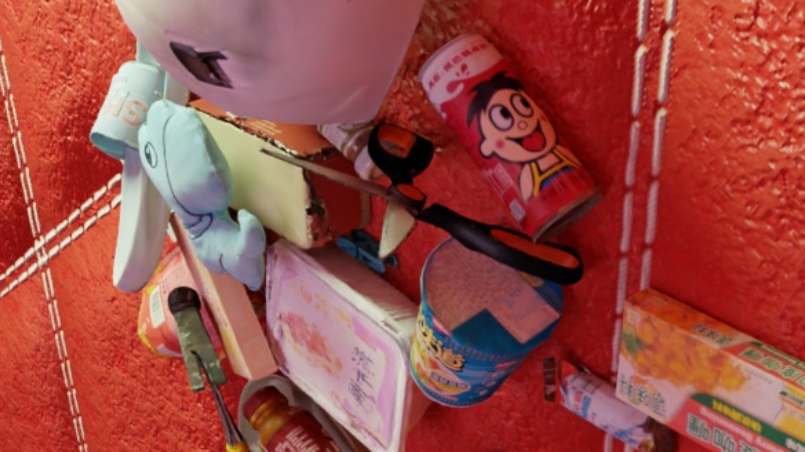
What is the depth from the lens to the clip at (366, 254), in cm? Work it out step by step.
Edge pixels: (345, 234), (395, 267)
Real span across the view ≈ 4.8 cm
Apparent span = √((395 − 345)² + (267 − 234)²) = 60 px
Focal length ≈ 1260 px
Depth = focal length × real span ÷ apparent span = 1260 × 4.8 ÷ 60 = 100.8 cm
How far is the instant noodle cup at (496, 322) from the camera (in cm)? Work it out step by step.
Edge pixels: (503, 264), (442, 405)
Real span across the view ≈ 10.8 cm
Apparent span = √((503 − 442)² + (405 − 264)²) = 154 px
Depth = focal length × real span ÷ apparent span = 1260 × 10.8 ÷ 154 = 88.4 cm
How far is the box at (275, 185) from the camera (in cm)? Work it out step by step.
Edge pixels: (208, 127), (349, 209)
Real span across the view ≈ 13.0 cm
Apparent span = √((349 − 208)² + (209 − 127)²) = 163 px
Depth = focal length × real span ÷ apparent span = 1260 × 13.0 ÷ 163 = 100.5 cm
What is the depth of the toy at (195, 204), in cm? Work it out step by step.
Edge pixels: (150, 105), (259, 289)
Real span across the view ≈ 16.9 cm
Apparent span = √((259 − 150)² + (289 − 105)²) = 214 px
Depth = focal length × real span ÷ apparent span = 1260 × 16.9 ÷ 214 = 99.5 cm
